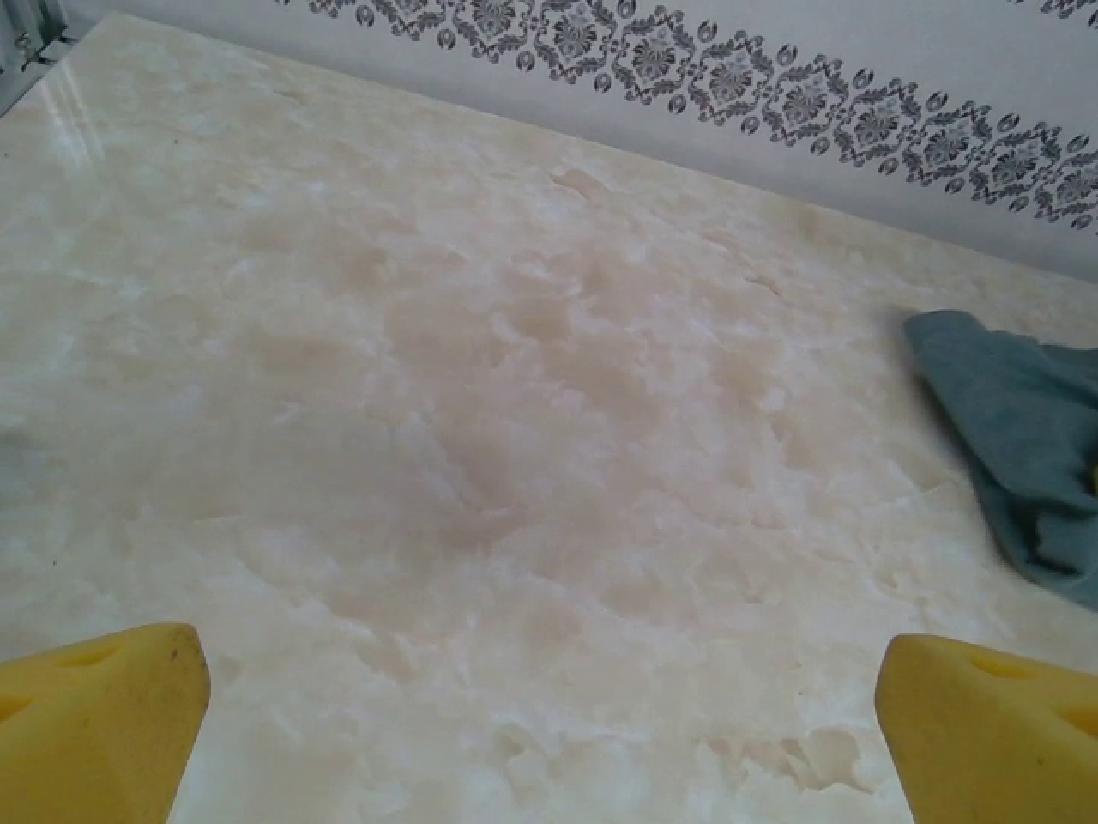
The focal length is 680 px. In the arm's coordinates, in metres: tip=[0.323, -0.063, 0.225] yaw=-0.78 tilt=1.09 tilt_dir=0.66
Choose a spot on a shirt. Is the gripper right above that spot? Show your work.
Shirt: at (1016, 438)
Where the gripper would land: (405, 811)
Offset right in the image: about 0.350 m
Offset up in the image: about 0.210 m
Image right, in the arm's axes = (cos(yaw), sin(yaw)) = (cos(-0.78), sin(-0.78)) = (0.711, -0.703)
Image up, in the arm's axes = (-sin(yaw), cos(yaw)) = (0.703, 0.711)
Move = offset right * image right + offset up * image up = 0.350 * (0.711, -0.703) + 0.210 * (0.703, 0.711) = (0.396, -0.097) m
Goal = tip + move = (0.323, -0.063) + (0.396, -0.097) = (0.719, -0.160) m
Length of the move = sqrt(0.396^2 + (-0.097)^2) = 0.408 m
Lined up (within 0.02 m)? 0.408 >= 0.02, so no
